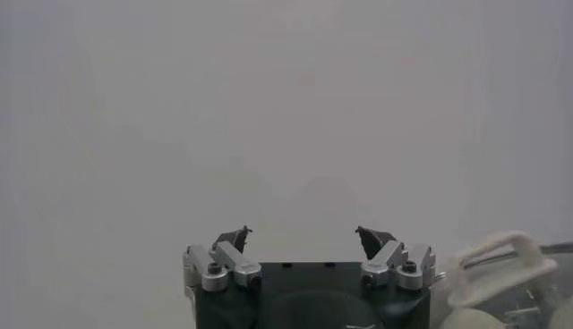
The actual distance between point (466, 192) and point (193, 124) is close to 62.5 centimetres.
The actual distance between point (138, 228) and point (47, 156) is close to 25.1 centimetres.
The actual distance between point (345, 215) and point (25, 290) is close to 67.3 centimetres.
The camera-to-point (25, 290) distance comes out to 59.6 centimetres.
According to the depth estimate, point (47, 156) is 62.5 centimetres from the camera.
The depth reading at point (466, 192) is 65.4 centimetres.
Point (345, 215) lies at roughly 63.2 centimetres from the camera.
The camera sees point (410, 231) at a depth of 63.2 centimetres.
